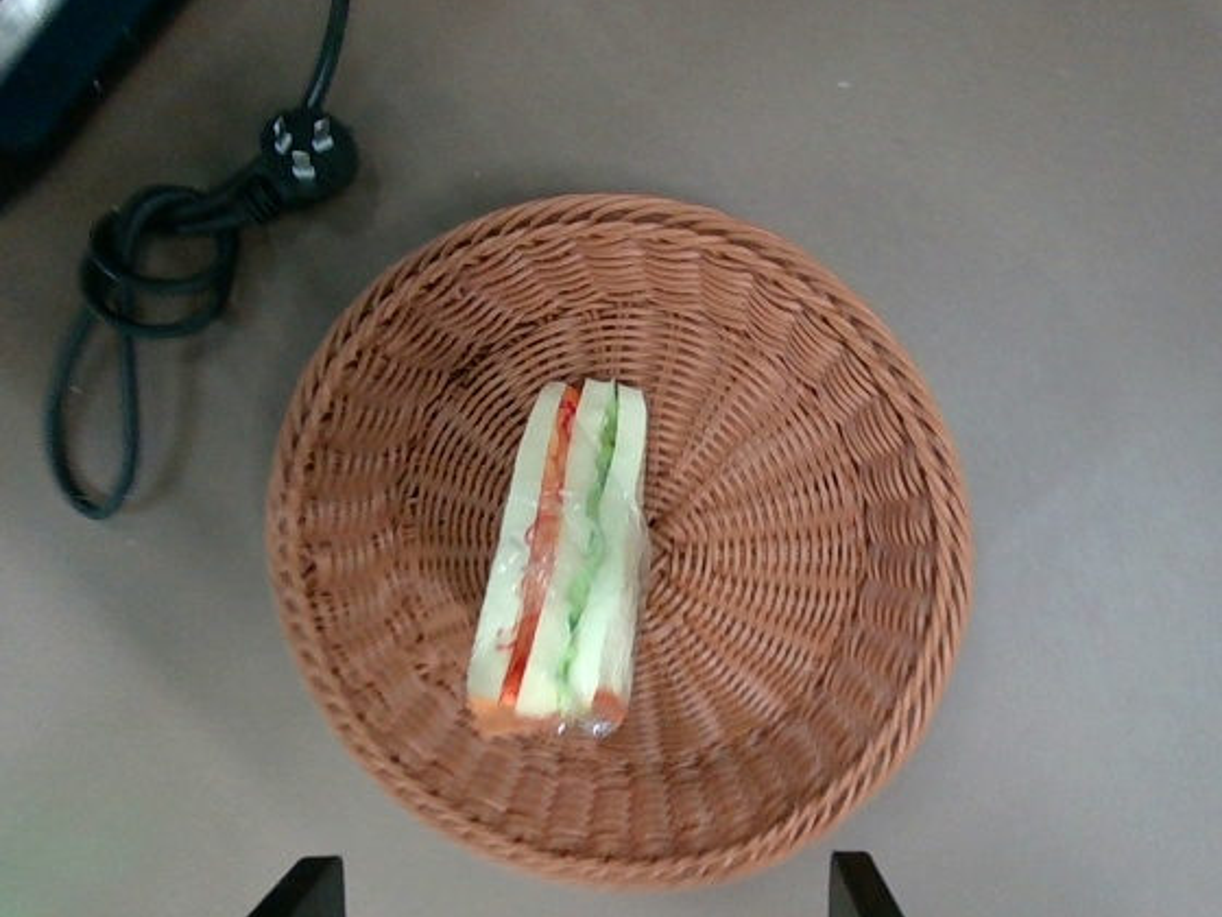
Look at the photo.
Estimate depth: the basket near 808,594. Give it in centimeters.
38.7 centimeters

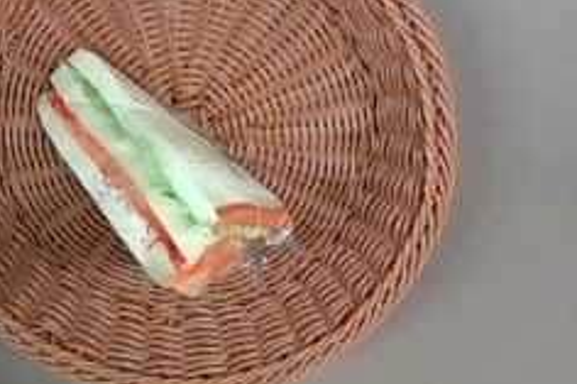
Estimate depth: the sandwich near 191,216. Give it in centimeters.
43.9 centimeters

